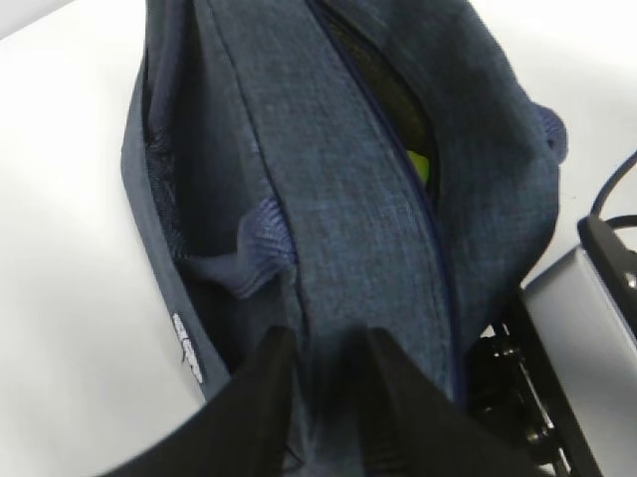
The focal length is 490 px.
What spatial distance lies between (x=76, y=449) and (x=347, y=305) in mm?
248

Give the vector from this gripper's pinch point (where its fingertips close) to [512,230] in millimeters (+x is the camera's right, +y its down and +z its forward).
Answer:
(50, -33, 13)

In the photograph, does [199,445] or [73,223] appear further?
[73,223]

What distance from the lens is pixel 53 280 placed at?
1.073 feet

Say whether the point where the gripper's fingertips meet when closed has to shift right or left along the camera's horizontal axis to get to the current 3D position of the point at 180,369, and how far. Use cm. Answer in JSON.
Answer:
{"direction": "left", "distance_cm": 8.7}

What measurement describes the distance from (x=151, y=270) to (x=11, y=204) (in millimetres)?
118

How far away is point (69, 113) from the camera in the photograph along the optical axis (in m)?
0.40

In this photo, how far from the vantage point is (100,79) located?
1.366ft

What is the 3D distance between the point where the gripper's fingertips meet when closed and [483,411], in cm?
6.3

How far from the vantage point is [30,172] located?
0.37 meters

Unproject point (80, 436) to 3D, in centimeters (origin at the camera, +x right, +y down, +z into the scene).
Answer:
(-13.6, 12.2, 28.2)

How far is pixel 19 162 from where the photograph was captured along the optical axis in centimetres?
37.3

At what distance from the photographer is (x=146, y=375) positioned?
0.980 ft

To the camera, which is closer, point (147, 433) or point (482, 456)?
point (482, 456)

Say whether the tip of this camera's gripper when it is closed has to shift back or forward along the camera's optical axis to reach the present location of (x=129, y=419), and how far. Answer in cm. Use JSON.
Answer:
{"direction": "forward", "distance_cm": 16.7}

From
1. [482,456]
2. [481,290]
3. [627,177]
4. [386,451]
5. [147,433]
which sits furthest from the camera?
[627,177]

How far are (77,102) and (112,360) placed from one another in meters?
0.22

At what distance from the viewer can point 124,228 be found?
347mm

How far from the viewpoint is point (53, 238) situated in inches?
13.48

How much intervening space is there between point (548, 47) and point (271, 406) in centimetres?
45.6

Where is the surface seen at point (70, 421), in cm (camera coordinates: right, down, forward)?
(-14.3, 11.5, 28.6)

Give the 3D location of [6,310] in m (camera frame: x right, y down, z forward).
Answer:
(-0.200, 0.057, 0.316)

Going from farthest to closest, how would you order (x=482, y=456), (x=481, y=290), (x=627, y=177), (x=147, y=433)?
(x=627, y=177) > (x=147, y=433) > (x=481, y=290) > (x=482, y=456)

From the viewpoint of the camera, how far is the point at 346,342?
0.359 feet

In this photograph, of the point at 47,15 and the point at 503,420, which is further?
the point at 47,15

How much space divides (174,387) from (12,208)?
181 mm

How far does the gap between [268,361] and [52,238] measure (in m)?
0.30
